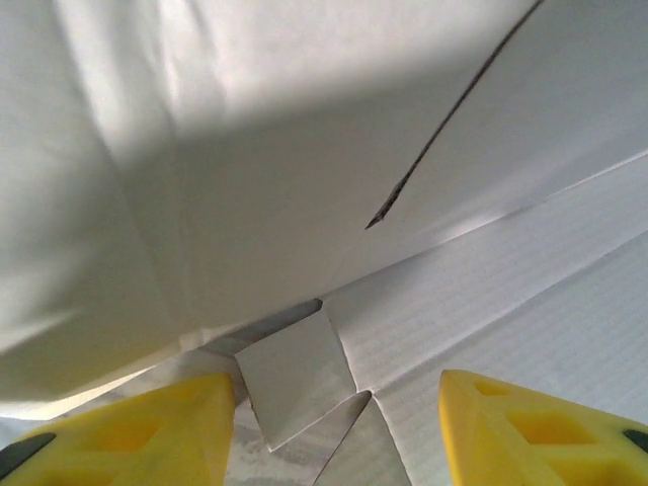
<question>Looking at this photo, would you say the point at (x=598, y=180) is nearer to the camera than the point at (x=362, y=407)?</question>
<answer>no</answer>
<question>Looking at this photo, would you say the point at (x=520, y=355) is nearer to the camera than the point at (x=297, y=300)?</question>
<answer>no</answer>
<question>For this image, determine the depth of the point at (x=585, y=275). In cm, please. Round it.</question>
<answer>15 cm or so.</answer>
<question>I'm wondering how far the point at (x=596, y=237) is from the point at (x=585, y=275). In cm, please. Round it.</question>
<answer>Somewhere around 2 cm.</answer>
